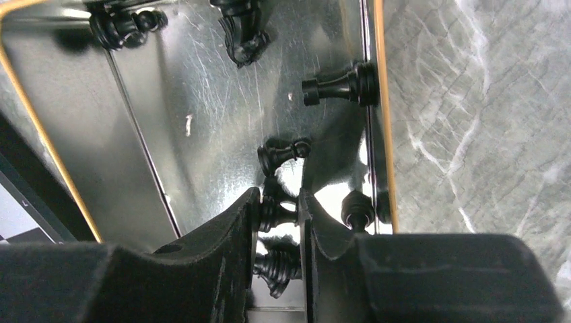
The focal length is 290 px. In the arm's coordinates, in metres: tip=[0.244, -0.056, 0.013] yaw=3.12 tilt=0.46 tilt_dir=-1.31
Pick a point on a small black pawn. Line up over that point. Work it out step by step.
Small black pawn: at (272, 156)
Spot straight below the gripper: (281, 190)
Error right in the picture ≈ -0.002 m
Error up in the picture ≈ 0.023 m
Picture right, in the arm's axes = (cos(yaw), sin(yaw)) = (cos(3.12), sin(3.12)) = (-1.000, 0.022)
Picture up, in the arm's axes = (-sin(yaw), cos(yaw)) = (-0.022, -1.000)
Move = error right * picture right + error up * picture up = -0.002 * (-1.000, 0.022) + 0.023 * (-0.022, -1.000) = (0.001, -0.023) m
New position = tip + move = (0.244, -0.056) + (0.001, -0.023) = (0.245, -0.079) m
Distance to move = sqrt(0.001^2 + (-0.023)^2) = 0.023 m
Lined up already (within 0.02 m)? 0.023 >= 0.02, so no
